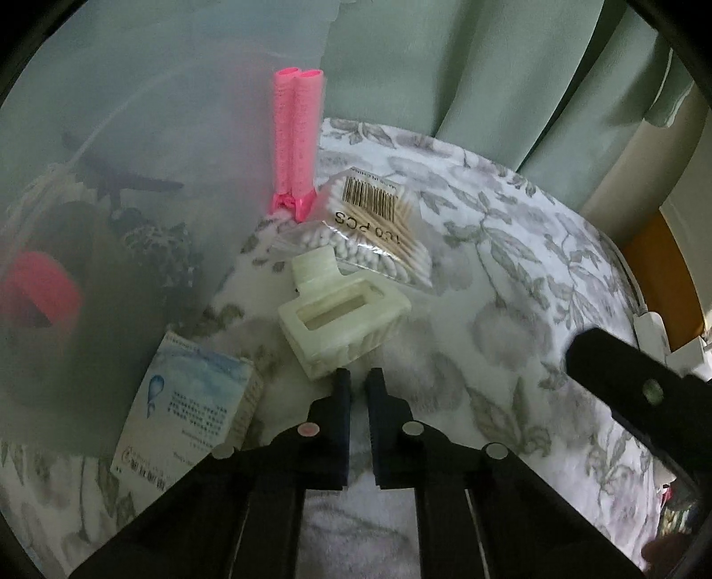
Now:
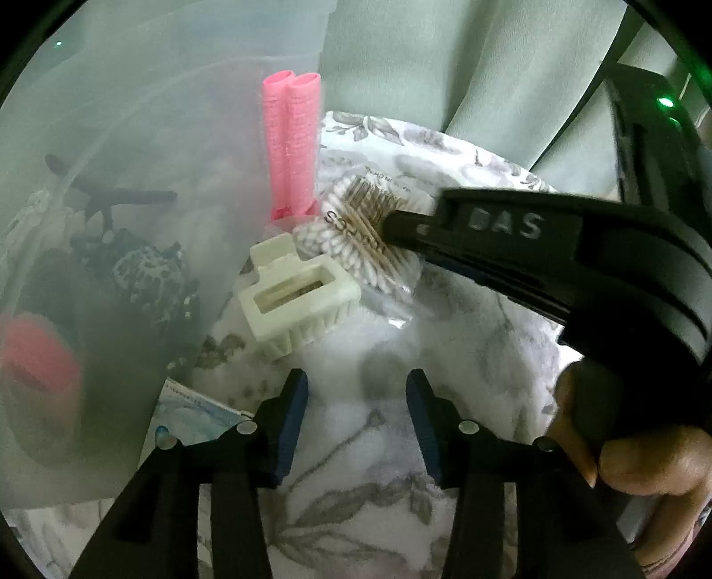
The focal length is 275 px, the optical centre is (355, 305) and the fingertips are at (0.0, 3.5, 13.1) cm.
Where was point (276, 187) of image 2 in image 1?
[279, 171]
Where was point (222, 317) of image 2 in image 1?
[222, 289]
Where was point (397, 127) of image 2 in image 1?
[390, 132]
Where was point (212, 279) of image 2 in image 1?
[214, 255]
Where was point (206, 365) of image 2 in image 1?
[204, 333]
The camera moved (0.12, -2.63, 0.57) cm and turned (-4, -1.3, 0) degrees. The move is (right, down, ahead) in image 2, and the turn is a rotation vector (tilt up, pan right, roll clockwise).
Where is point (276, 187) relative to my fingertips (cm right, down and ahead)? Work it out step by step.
Same point in image 1: (279, 171)
Lens distortion: too large to triangulate
Depth ≈ 13.9 cm
Right of the camera ≈ -4.5 cm
Down from the camera ≈ -6.6 cm
From the fingertips = (right, down, depth) - fingertips = (-4.5, -6.6, 13.9) - (0.0, 3.5, 13.1) = (-4.5, -10.1, 0.8) cm
Between the fingers? no
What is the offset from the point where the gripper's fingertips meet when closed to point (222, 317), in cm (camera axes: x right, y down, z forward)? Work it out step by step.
Same point in image 1: (222, 289)
Lens distortion: small
Corrected for the turn = (222, 289) rotated by (4, 1.3, 0) degrees = (229, 270)
Parallax in y = 270 - 317 = -47 px
Pixels from centre = 270 - 305 = -35 px
Depth = (focal length · move down - pixels from centre · move ahead) / parallax = (275 · (-2.63) - (-35) · 0.57) / (-47) = (-723.25 - (-19.95)) / (-47) = -703.3 / (-47) = 15.0 cm
Right of the camera ≈ -8.0 cm
Down from the camera ≈ 0.7 cm
From the fingertips = (right, down, depth) - fingertips = (-8.0, 0.7, 15.0) - (0.0, 3.5, 13.1) = (-8.0, -2.8, 1.9) cm
Between the fingers? no
